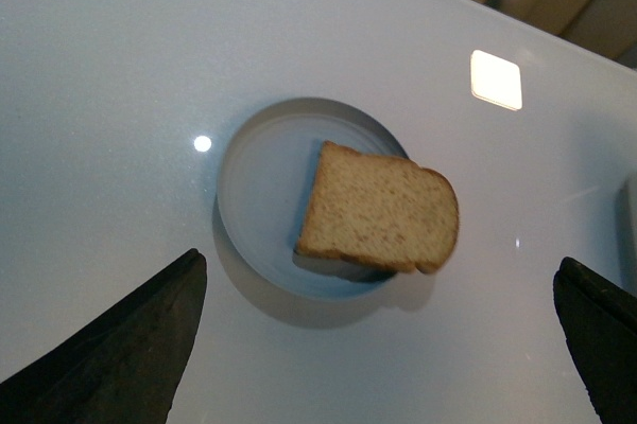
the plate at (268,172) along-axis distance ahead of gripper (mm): 271
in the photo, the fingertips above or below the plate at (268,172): below
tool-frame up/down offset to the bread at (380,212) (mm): 152 down
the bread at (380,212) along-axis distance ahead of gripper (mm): 244
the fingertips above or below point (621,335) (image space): above
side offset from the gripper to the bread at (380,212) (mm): 29 right
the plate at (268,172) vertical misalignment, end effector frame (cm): 12.5 down
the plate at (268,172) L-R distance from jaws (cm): 7.5 left
